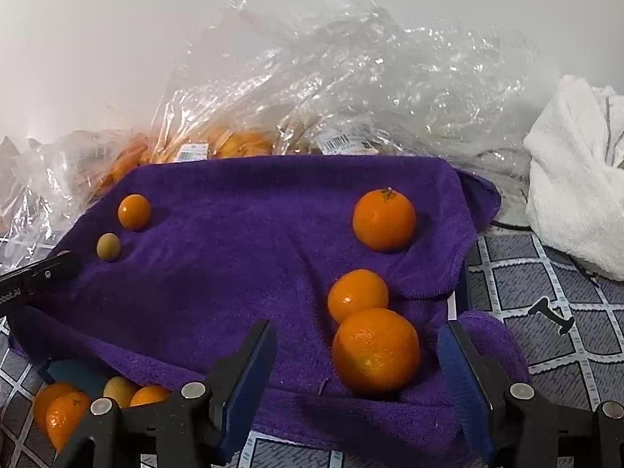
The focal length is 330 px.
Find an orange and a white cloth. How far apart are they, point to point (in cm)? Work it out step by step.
Orange: pixel (376, 344), depth ~ 13.5 cm
White cloth: pixel (596, 204), depth ~ 17.1 cm
Offset across the image ~ 16.1 cm
Depth offset = 17.1 - 13.5 = 3.6 cm
Straight-line distance = sqrt(offset across the image**2 + depth offset**2) = sqrt(16.1**2 + 3.6**2) = 16.5 cm
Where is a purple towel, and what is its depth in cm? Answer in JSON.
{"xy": [248, 240], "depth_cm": 24.5}
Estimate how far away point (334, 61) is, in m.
0.329
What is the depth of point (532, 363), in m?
0.153
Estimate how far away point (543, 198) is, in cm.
21.5
